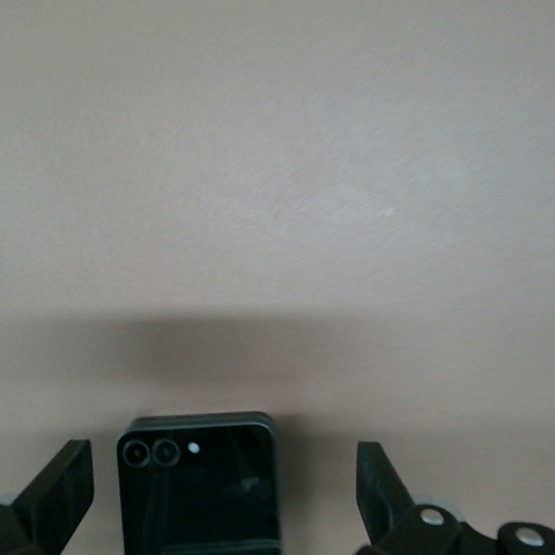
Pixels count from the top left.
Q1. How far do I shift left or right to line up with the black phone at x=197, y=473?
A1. 1.3 centimetres left

